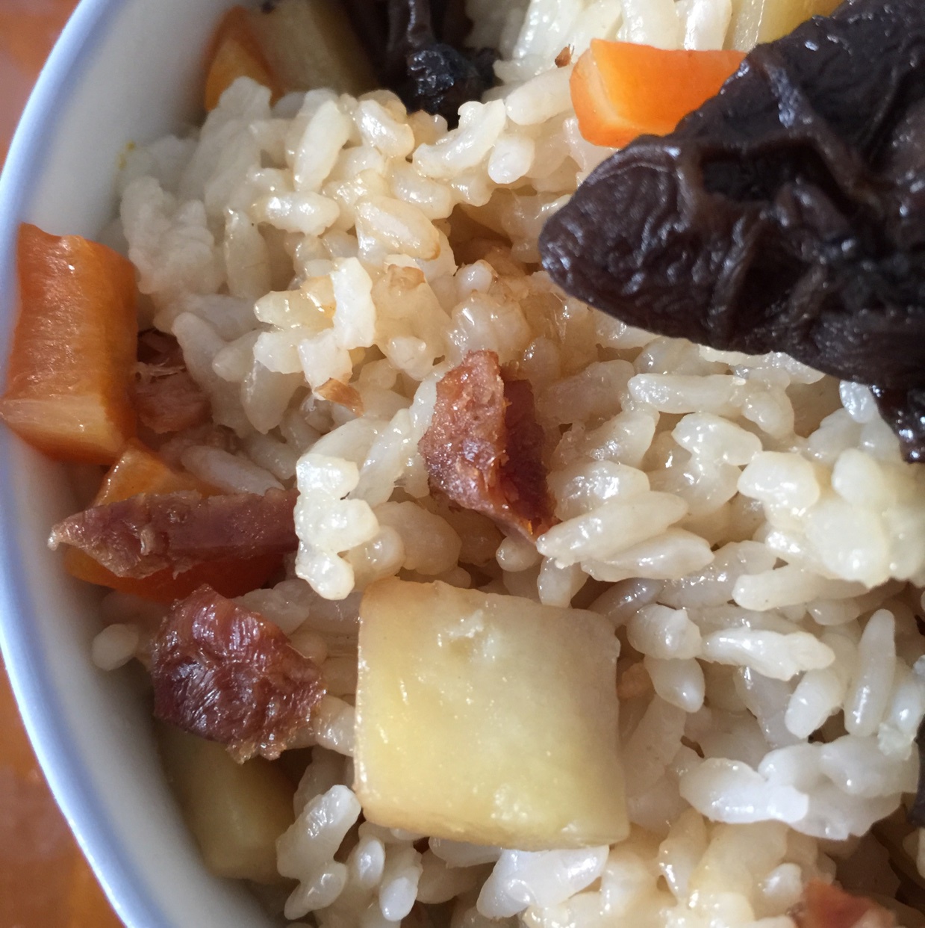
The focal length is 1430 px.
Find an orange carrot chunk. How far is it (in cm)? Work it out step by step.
Position in the image: (164, 581)
Edges: (101, 486), (242, 594)
Span in pixels = sqrt((242 - 101)**2 + (594 - 486)**2) = 178 px
Actual span ~ 1.3 cm
Distance from the camera = focal length * actual span / span in pixels = 1430 * 1.3 / 178 = 10.4 cm
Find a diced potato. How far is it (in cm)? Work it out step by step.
Position in the image: (487, 719)
Edges: (360, 617), (626, 825)
Span in pixels = sqrt((626 - 360)**2 + (825 - 617)**2) = 338 px
Actual span ~ 2.2 cm
Distance from the camera = focal length * actual span / span in pixels = 1430 * 2.2 / 338 = 9.3 cm
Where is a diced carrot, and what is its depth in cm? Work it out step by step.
Position in the image: (183, 583)
Edges: (68, 571), (272, 575)
Span in pixels = sqrt((272 - 68)**2 + (575 - 571)**2) = 204 px
Actual span ~ 1.5 cm
Distance from the camera = focal length * actual span / span in pixels = 1430 * 1.5 / 204 = 10.5 cm
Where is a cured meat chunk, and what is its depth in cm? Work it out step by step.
Position in the image: (180, 530)
Edges: (48, 541), (293, 521)
Span in pixels = sqrt((293 - 48)**2 + (541 - 521)**2) = 246 px
Actual span ~ 1.7 cm
Distance from the camera = focal length * actual span / span in pixels = 1430 * 1.7 / 246 = 9.9 cm
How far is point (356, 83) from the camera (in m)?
0.120
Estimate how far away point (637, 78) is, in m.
0.100
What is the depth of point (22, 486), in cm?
9.9
